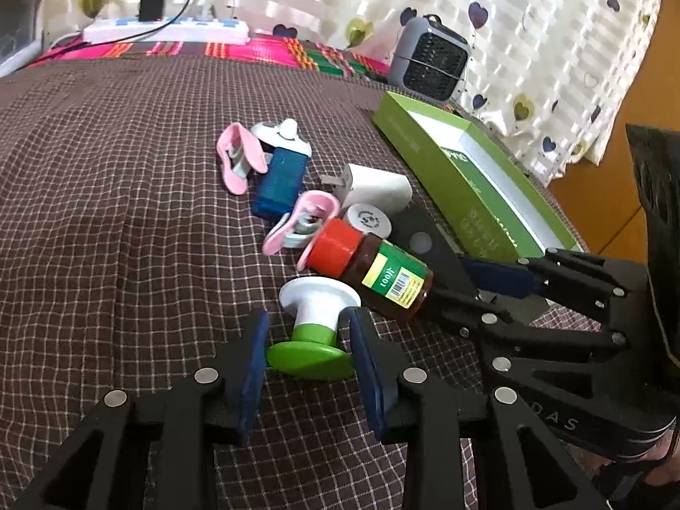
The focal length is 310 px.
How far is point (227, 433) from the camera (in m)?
0.06
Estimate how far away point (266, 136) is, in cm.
18.6
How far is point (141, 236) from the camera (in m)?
0.13
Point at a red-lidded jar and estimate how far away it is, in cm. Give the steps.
Pixel: (392, 282)
Opposite edges: (315, 237), (424, 301)
Size in the image = √((424 - 315)² + (301 - 237)²) = 126 px
Real size ≈ 5.6 cm
Distance = focal length · real size / size in the image = 310 · 5.6 / 126 = 13.8 cm
